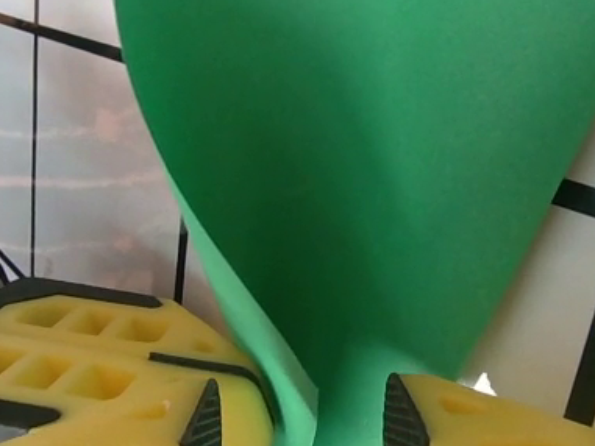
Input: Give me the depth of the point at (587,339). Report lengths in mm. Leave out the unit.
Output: 87
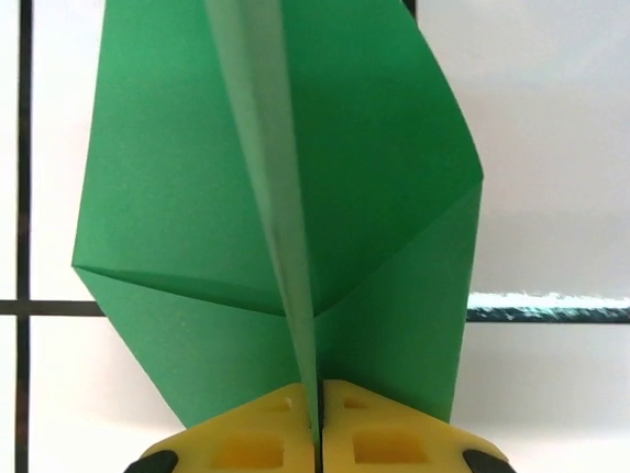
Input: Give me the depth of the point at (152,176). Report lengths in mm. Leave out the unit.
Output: 94
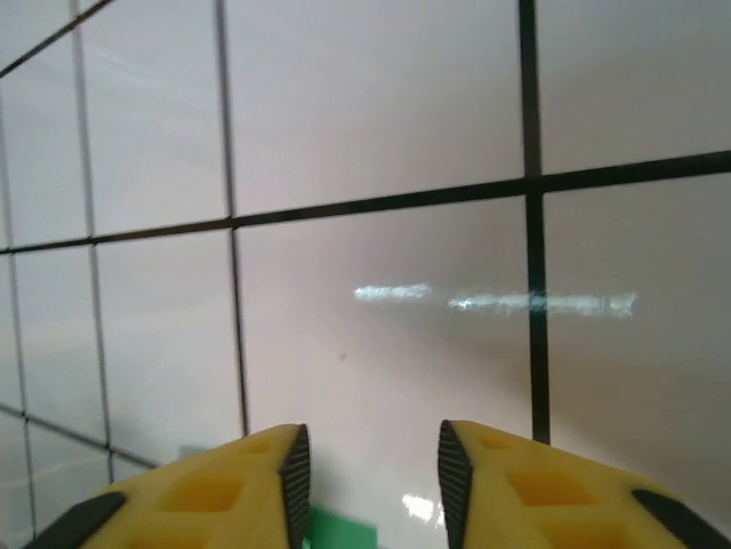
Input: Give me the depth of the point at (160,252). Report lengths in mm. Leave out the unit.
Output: 179
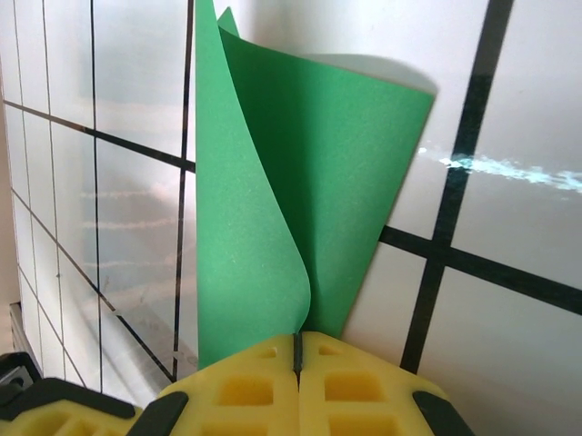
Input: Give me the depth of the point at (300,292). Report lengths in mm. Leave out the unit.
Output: 90
